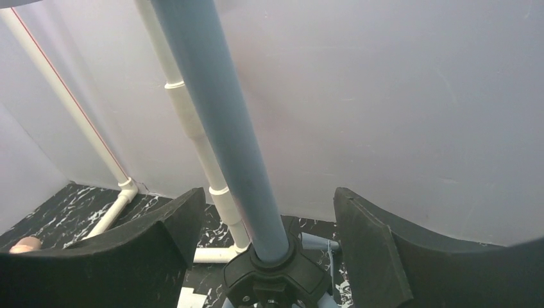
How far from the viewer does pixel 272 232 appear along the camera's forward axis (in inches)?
6.54

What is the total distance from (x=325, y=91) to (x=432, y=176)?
0.195 m

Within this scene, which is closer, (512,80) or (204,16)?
(204,16)

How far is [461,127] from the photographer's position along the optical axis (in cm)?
34.0

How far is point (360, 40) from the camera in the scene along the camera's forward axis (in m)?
0.329

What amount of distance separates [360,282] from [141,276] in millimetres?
78

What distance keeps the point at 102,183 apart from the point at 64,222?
0.134 metres

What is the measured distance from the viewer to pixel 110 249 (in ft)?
0.219

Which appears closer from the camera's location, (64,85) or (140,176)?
(64,85)

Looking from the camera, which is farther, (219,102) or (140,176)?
(140,176)

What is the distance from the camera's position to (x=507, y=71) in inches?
11.45

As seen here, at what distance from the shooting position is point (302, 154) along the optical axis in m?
0.462

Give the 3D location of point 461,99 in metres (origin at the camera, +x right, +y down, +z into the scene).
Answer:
(0.222, -0.068, 0.323)

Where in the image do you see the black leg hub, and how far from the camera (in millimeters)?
[276,276], 170 millimeters

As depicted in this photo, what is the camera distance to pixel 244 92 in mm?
435

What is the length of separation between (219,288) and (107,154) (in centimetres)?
41.6

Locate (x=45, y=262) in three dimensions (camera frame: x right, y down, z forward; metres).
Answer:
(-0.037, 0.017, 0.045)

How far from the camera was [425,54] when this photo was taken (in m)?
0.311
